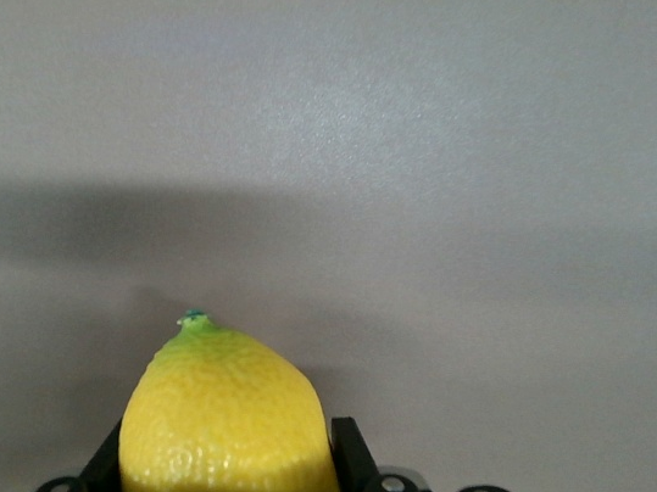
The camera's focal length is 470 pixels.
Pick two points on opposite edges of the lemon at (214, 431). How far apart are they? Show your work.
Real span: about 5.3 cm
Endpoints: (121, 431), (326, 431)
Apparent span = 326 - 121 = 205 px
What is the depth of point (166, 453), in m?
0.107
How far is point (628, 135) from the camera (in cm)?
18.4
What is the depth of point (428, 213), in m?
0.188
